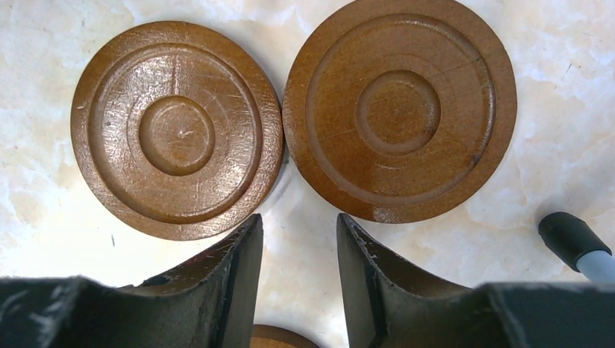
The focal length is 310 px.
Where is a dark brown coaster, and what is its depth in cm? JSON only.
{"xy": [400, 108], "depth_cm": 15.2}
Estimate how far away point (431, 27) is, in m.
0.142
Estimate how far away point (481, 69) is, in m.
0.143
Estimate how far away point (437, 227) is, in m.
0.166
